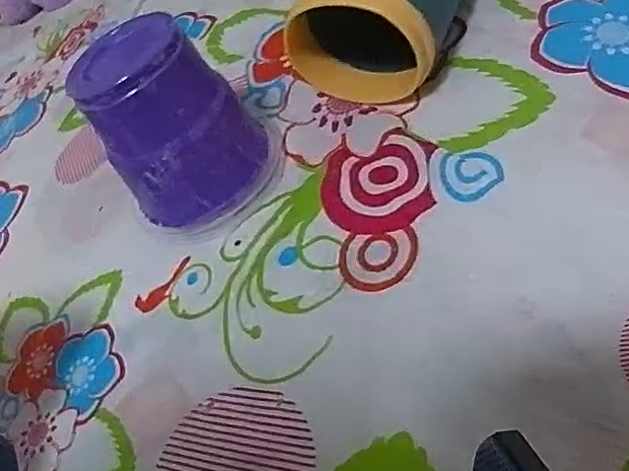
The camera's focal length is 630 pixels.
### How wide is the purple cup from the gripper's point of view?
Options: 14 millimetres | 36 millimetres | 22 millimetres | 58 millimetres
58 millimetres

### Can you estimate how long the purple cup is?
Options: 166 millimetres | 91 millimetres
91 millimetres

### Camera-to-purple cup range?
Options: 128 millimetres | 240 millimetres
240 millimetres

